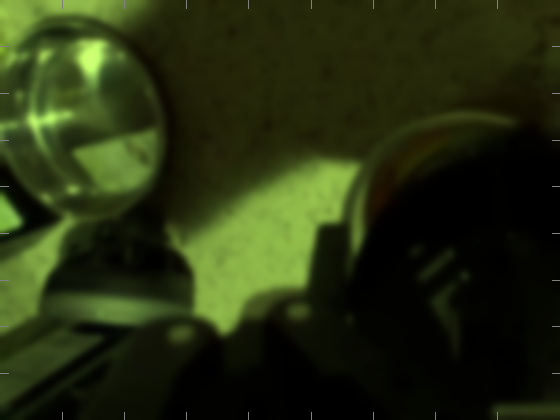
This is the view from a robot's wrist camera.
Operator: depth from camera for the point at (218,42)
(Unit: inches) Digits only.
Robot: 17.6
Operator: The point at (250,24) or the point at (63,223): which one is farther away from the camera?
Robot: point at (63,223)
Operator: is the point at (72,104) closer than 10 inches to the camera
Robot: No.
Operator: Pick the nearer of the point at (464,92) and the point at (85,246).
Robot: point at (464,92)
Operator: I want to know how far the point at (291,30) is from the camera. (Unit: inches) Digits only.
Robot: 16.7
